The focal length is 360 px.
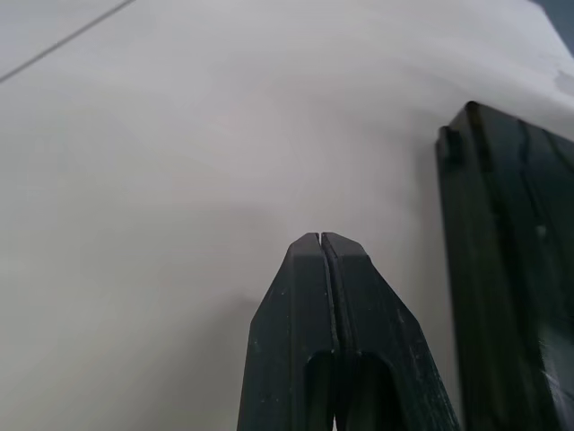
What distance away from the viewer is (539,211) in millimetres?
148

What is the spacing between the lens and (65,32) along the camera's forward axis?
0.175 metres

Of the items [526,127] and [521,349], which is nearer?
[521,349]

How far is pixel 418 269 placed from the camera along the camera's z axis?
0.147 m

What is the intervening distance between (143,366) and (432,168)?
0.556 feet

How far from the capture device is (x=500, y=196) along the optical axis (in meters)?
0.147

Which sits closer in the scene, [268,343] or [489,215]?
[268,343]

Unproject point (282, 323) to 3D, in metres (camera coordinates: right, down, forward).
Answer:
(-0.001, 0.019, 0.062)

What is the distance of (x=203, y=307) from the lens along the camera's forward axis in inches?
4.27

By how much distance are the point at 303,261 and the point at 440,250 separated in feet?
0.354

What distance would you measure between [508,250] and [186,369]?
0.116 meters

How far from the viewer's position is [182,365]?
97 mm

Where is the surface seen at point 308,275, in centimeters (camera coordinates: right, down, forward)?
(0.4, 1.1, 6.9)

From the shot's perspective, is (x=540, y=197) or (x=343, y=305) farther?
(x=540, y=197)

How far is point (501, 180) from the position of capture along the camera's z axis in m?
0.154

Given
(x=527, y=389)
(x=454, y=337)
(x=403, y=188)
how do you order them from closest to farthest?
(x=527, y=389)
(x=454, y=337)
(x=403, y=188)

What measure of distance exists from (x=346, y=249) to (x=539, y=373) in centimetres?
7.0

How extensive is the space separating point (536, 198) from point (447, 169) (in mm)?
43

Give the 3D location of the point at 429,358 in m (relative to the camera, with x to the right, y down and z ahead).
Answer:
(0.024, 0.024, 0.058)

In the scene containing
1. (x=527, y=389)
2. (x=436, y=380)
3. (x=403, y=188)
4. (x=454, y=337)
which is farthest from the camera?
(x=403, y=188)

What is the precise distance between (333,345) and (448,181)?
0.145 meters

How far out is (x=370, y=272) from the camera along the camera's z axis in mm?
71

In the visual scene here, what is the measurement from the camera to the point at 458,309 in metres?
0.134
